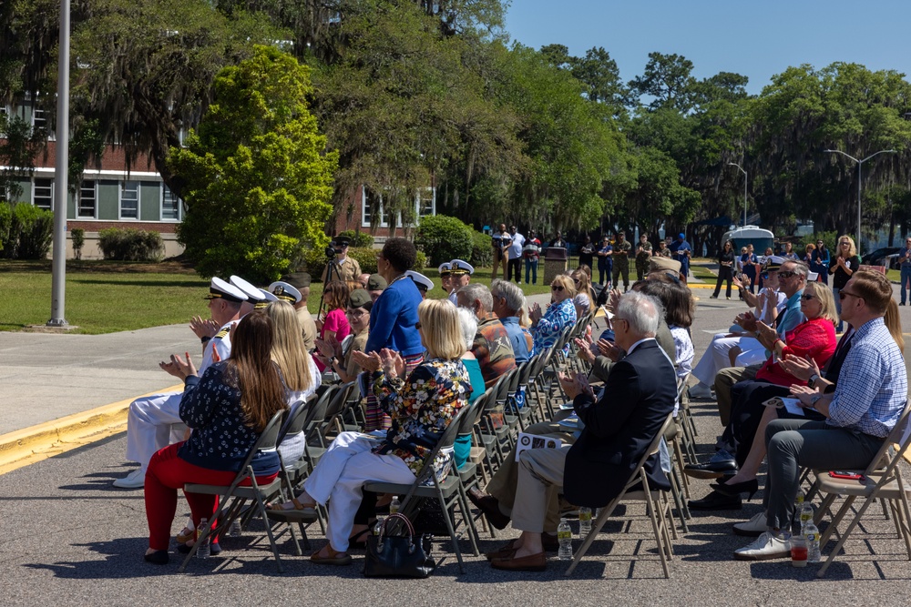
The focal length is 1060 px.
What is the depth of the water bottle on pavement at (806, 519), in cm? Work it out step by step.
Edges: (805, 501), (805, 533)
True size: about 17.5 cm
Size in the image = 533 - 501 = 32 px
Distance from the camera = focal length * true size / size in the image = 1060 * 17.5 / 32 = 579.7 cm
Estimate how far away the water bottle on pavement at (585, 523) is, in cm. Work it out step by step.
Edges: (585, 507), (585, 538)
True size: about 17.5 cm
Size in the image = 538 - 507 = 31 px
Distance from the camera = focal length * true size / size in the image = 1060 * 17.5 / 31 = 598.4 cm
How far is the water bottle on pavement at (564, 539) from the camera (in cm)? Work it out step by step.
Edges: (564, 517), (565, 560)
True size: about 23.3 cm
Size in the image = sqrt((565 - 564)^2 + (560 - 517)^2) = 43 px
Distance from the camera = focal length * true size / size in the image = 1060 * 23.3 / 43 = 574.4 cm
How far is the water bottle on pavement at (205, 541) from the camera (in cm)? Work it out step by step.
Edges: (203, 518), (203, 558)
True size: about 22.4 cm
Size in the image = 558 - 518 = 40 px
Distance from the camera = focal length * true size / size in the image = 1060 * 22.4 / 40 = 593.6 cm
